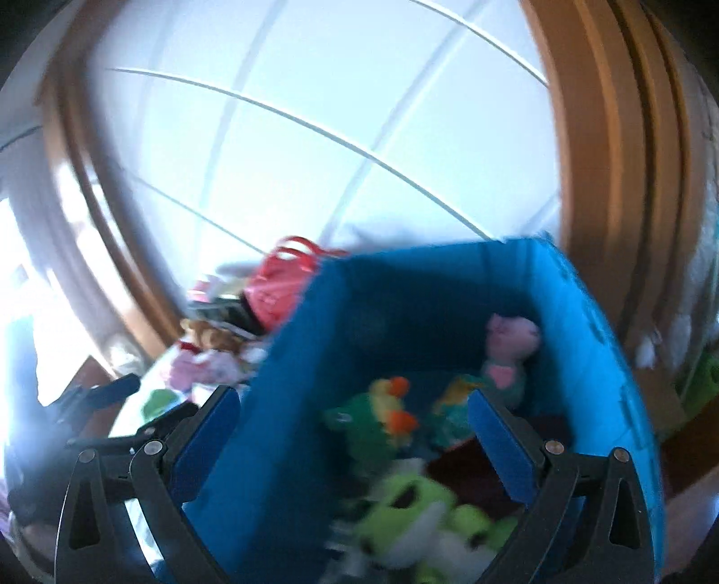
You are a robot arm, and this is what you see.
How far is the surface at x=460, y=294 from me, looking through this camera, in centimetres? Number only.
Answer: 46.9
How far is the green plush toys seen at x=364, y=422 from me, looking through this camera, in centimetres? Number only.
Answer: 36.7
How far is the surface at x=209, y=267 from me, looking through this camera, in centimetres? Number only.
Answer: 92.7
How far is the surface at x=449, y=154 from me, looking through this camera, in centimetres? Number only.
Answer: 53.6
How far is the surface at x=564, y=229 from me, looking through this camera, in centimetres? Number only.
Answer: 50.7
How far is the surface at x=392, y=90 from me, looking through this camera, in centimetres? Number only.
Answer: 47.4
